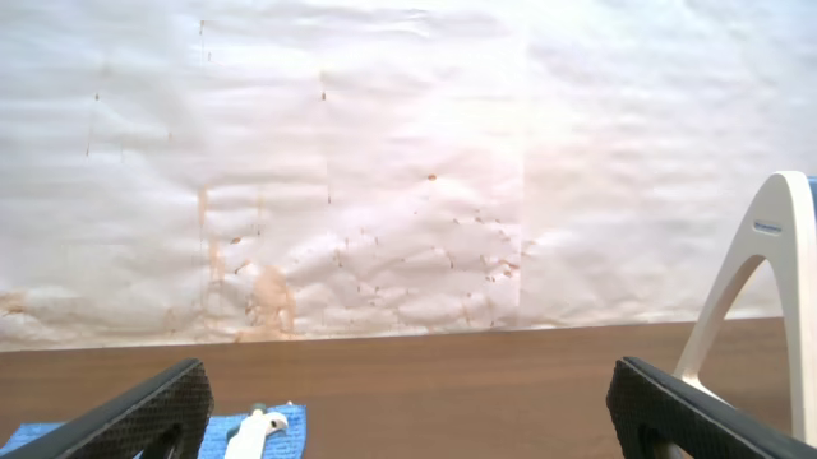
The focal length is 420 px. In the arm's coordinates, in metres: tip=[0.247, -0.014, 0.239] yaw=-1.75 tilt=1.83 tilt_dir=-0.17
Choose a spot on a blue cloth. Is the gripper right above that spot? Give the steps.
Blue cloth: pixel (287, 427)
Where the gripper would land: below the image
Offset right in the image ≈ -0.135 m
Offset up in the image ≈ 0.285 m
Image right, in the arm's axes = (cos(yaw), sin(yaw)) = (cos(-1.75), sin(-1.75)) = (-0.178, -0.984)
Image up, in the arm's axes = (-sin(yaw), cos(yaw)) = (0.984, -0.178)
Move = offset right × image right + offset up × image up = -0.135 × (-0.178, -0.984) + 0.285 × (0.984, -0.178) = (0.304, 0.082) m
Target = tip + move = (0.247, -0.014) + (0.304, 0.082) = (0.551, 0.068) m
Length of the move = √(0.304² + 0.082²) = 0.315 m
Lined up (within 0.02 m)? 0.315 ≥ 0.02, so no
